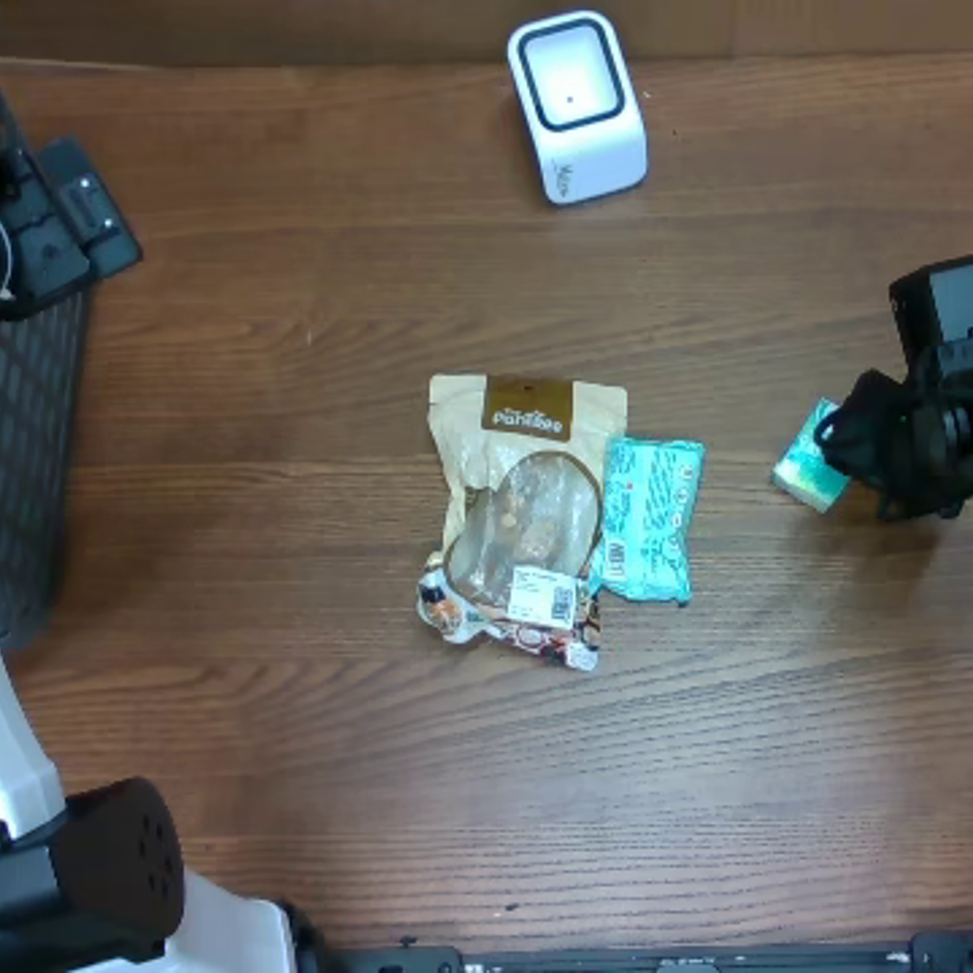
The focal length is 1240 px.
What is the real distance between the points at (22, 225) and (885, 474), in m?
0.53
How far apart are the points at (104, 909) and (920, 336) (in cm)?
53.1
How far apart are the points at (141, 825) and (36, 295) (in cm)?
25.7
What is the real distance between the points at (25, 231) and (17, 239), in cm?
0.8
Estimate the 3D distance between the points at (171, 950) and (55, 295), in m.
0.30
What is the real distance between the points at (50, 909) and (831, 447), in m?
0.56
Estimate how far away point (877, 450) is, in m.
0.82
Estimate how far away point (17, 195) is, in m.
0.57
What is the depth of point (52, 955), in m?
0.45
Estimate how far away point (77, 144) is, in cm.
59.4
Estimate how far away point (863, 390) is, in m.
0.83
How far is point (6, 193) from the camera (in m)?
0.57
